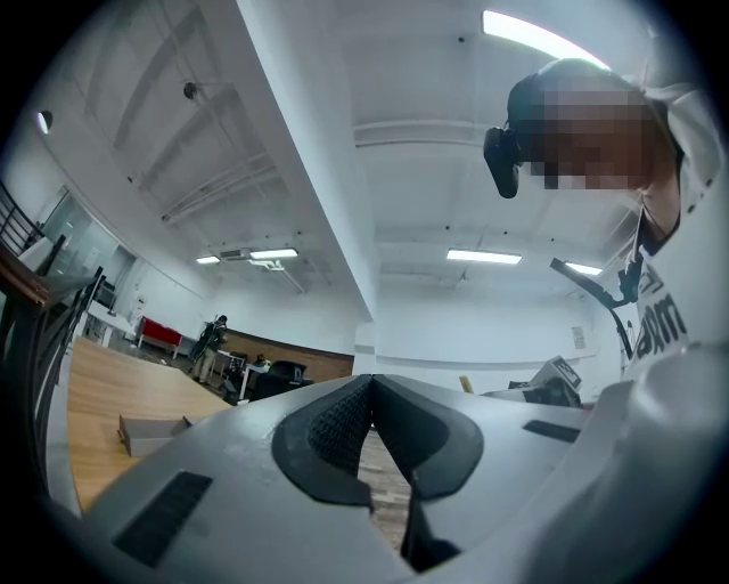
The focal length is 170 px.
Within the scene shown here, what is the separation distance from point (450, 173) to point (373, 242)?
162.8 centimetres

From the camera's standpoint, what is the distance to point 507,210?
2.149 m

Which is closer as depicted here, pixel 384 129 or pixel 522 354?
pixel 384 129

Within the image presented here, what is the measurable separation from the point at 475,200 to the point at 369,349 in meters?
3.208

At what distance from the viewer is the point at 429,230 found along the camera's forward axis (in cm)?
287.9

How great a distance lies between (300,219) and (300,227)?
0.216 meters

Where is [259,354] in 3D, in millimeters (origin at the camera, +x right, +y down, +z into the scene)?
(-2839, 1664, 3876)

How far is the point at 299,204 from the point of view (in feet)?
3.950

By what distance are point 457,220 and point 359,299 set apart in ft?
6.764

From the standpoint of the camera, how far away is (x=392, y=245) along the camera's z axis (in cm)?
304.1

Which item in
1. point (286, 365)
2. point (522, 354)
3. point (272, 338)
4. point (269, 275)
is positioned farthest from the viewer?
point (269, 275)

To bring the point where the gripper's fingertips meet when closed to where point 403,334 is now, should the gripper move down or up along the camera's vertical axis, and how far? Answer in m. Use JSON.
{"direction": "down", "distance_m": 0.888}

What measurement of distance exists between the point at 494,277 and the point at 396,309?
2374mm

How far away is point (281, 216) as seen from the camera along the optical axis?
300.8 centimetres

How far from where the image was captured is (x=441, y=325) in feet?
11.339

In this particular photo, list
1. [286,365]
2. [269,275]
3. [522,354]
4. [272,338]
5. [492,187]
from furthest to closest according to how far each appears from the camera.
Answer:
[269,275]
[272,338]
[522,354]
[492,187]
[286,365]

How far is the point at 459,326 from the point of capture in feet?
11.099

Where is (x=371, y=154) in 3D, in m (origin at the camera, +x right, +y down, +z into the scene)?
(0.038, -1.741, 1.884)

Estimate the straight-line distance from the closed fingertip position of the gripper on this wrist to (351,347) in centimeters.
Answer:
381.9

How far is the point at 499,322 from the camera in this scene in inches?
128.18

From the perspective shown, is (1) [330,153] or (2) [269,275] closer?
(1) [330,153]

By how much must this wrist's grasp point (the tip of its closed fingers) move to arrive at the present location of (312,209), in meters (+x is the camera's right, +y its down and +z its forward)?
(-0.443, -0.679, 1.120)

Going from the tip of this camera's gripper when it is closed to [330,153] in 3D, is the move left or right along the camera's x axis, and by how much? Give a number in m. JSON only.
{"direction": "left", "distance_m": 0.339}

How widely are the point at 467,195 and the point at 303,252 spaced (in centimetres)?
336.1

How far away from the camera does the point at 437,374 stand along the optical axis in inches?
123.78

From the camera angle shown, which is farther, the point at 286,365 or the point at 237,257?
the point at 237,257

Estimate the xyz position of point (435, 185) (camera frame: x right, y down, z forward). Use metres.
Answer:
(0.949, -1.489, 2.146)
